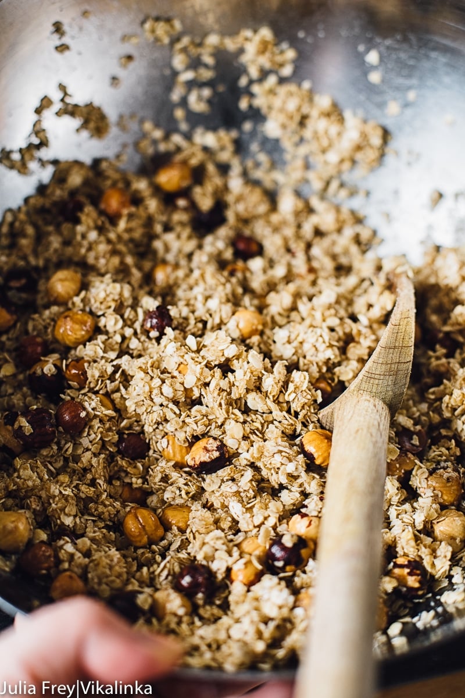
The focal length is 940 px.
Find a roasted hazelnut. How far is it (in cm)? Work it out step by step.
Location: (288, 552)
Edges: (267, 561), (311, 542)
Size in pixels = √((311 - 267)² + (561 - 542)²) = 48 px
Real size ≈ 1.5 cm
Depth = focal length · real size / size in pixels = 940 · 1.5 / 48 = 29.4 cm
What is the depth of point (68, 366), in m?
0.342
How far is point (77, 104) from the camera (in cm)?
38.6
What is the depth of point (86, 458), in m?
0.323
